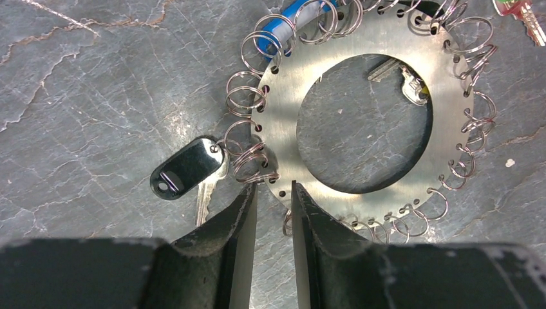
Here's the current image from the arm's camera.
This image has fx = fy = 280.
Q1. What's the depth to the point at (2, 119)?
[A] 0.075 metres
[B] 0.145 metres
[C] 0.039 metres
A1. B

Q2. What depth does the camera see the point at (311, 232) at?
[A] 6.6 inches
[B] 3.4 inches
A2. B

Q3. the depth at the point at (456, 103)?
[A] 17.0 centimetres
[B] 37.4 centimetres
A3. A

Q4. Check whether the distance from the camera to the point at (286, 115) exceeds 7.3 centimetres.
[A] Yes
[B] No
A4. A

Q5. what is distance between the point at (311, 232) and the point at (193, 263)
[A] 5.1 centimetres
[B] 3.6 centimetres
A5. A

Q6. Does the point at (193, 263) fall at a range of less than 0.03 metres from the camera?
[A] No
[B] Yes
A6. A

